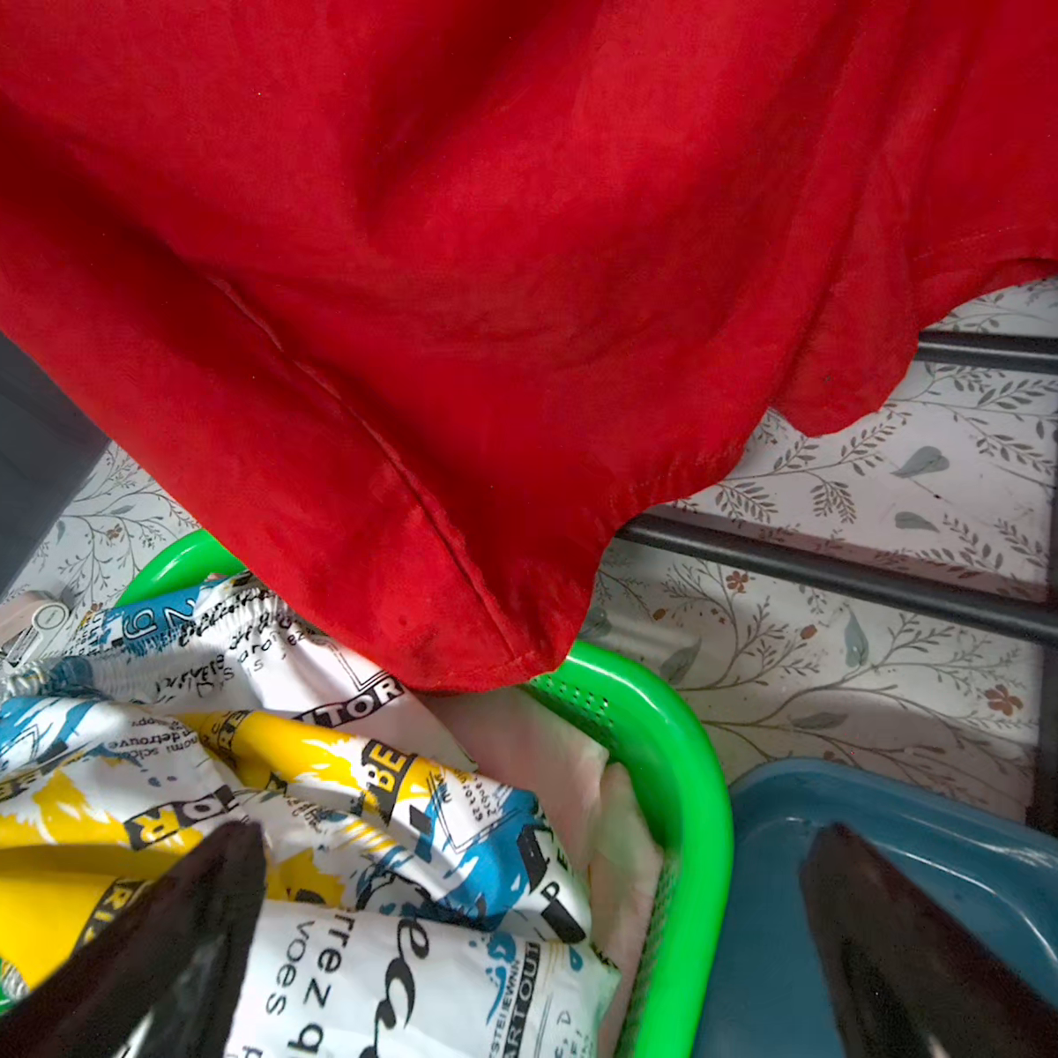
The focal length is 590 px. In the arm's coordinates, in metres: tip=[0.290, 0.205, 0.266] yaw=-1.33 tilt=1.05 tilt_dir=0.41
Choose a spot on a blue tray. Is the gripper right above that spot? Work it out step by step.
Blue tray: pixel (1051, 912)
Spot straight below the gripper: (665, 896)
Error right in the picture ≈ 0.151 m
Error up in the picture ≈ -0.003 m
Picture right, in the arm's axes = (cos(yaw), sin(yaw)) = (cos(-1.33), sin(-1.33)) = (0.238, -0.971)
Picture up, in the arm's axes = (-sin(yaw), cos(yaw)) = (0.971, 0.238)
Move = error right × picture right + error up × picture up = 0.151 × (0.238, -0.971) + (-0.003) × (0.971, 0.238) = (0.033, -0.147) m
New position = tip + move = (0.290, 0.205) + (0.033, -0.147) = (0.323, 0.058) m
Length of the move = √(0.033² + (-0.147)²) = 0.151 m
Lined up (within 0.02 m)? 0.151 ≥ 0.02, so no
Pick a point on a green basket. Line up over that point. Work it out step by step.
Green basket: pixel (604, 692)
Spot straight below the gripper: (665, 896)
Error right in the picture ≈ -0.020 m
Error up in the picture ≈ 0.075 m
Picture right, in the arm's axes = (cos(yaw), sin(yaw)) = (cos(-1.33), sin(-1.33)) = (0.238, -0.971)
Picture up, in the arm's axes = (-sin(yaw), cos(yaw)) = (0.971, 0.238)
Move = error right × picture right + error up × picture up = -0.020 × (0.238, -0.971) + 0.075 × (0.971, 0.238) = (0.068, 0.037) m
New position = tip + move = (0.290, 0.205) + (0.068, 0.037) = (0.358, 0.242) m
Length of the move = √(0.068² + 0.037²) = 0.077 m
Already lined up (within 0.02 m)? 0.077 ≥ 0.02, so no
